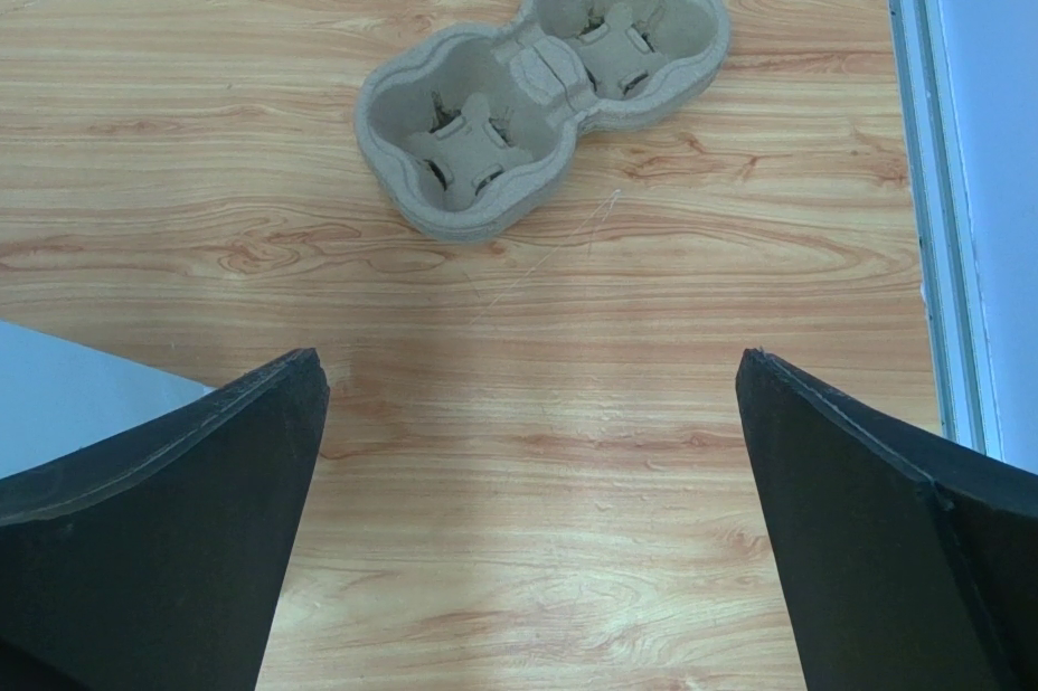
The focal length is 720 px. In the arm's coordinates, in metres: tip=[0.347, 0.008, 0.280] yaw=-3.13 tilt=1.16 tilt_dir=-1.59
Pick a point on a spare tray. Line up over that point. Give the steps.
Spare tray: at (544, 79)
Spot straight below the gripper: (502, 444)
Error right in the picture ≈ 0.019 m
Error up in the picture ≈ 0.186 m
Picture right, in the arm's axes = (cos(yaw), sin(yaw)) = (cos(-3.13), sin(-3.13)) = (-1.000, -0.012)
Picture up, in the arm's axes = (-sin(yaw), cos(yaw)) = (0.012, -1.000)
Move = error right × picture right + error up × picture up = 0.019 × (-1.000, -0.012) + 0.186 × (0.012, -1.000) = (-0.017, -0.186) m
Goal = tip + move = (0.347, 0.008) + (-0.017, -0.186) = (0.330, -0.178) m
Length of the move = √((-0.017)² + (-0.186)²) = 0.187 m
Lined up before the move (within 0.02 m)? 0.187 ≥ 0.02, so no
